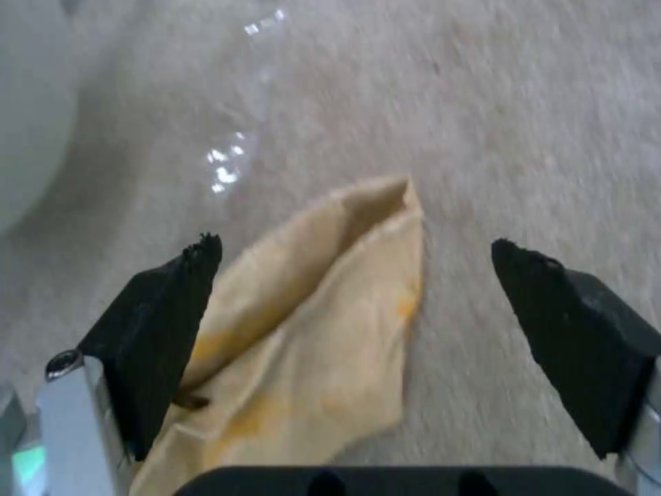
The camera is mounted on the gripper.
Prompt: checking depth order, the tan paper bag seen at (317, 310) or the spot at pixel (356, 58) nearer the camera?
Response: the tan paper bag seen at (317, 310)

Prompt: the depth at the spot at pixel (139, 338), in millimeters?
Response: 77 millimeters

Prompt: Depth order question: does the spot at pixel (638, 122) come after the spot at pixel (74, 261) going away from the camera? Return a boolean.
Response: false

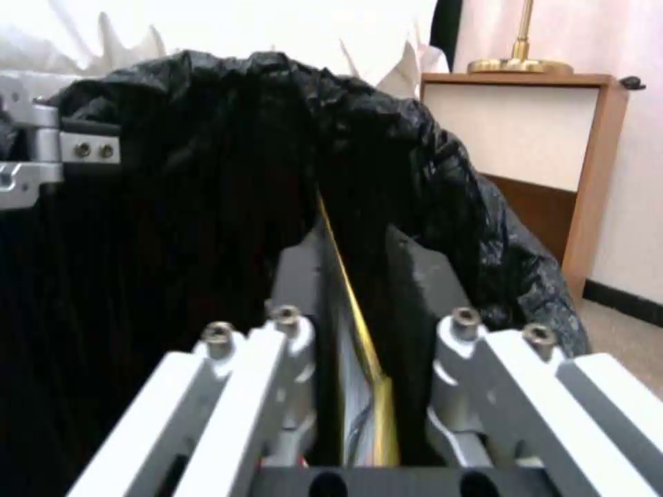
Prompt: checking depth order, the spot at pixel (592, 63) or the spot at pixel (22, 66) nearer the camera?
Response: the spot at pixel (22, 66)

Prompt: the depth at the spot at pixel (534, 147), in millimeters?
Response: 693 millimeters

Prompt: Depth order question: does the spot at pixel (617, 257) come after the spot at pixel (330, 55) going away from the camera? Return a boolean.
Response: true

